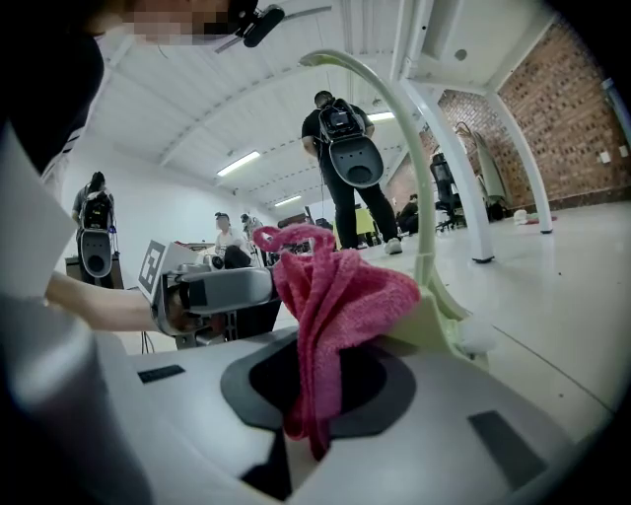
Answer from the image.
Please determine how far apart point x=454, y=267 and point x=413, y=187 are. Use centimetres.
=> 491
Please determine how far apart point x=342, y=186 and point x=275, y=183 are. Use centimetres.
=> 475
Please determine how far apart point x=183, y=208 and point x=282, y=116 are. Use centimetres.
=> 300
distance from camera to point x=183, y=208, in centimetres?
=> 273
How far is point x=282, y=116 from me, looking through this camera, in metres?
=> 2.36
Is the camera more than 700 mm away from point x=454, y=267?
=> nope
